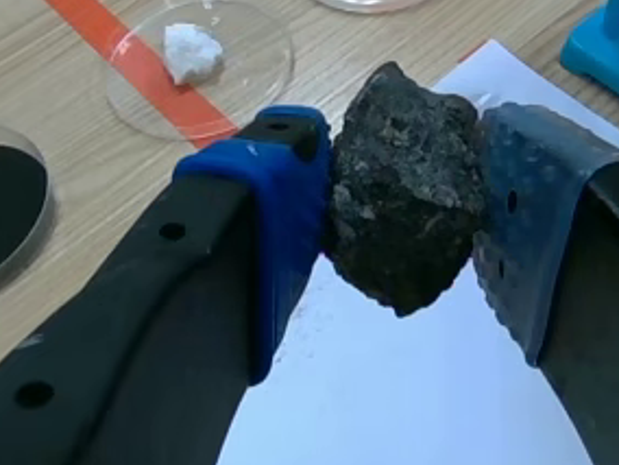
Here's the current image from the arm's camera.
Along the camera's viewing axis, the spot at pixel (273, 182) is 4.6 in out.
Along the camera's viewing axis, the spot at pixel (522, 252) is 5.2 in out.
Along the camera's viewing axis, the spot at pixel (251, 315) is 4.8 in out.
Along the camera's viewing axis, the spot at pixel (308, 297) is 13.3 in out.
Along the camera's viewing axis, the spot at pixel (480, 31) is 15.9 in out.
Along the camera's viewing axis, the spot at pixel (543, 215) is 4.8 in out.
